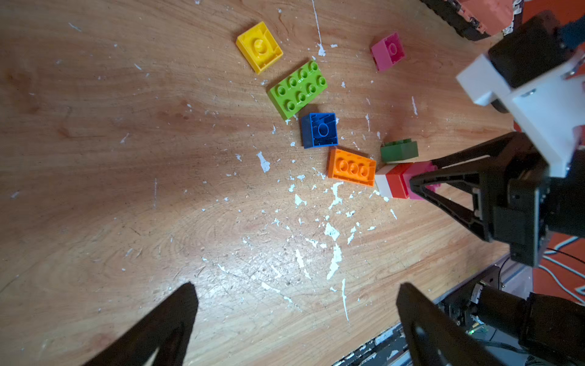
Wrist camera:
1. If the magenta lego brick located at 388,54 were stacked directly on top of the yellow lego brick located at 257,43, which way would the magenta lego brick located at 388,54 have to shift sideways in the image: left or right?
left
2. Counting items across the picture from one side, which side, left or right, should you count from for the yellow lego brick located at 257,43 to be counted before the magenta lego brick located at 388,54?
left
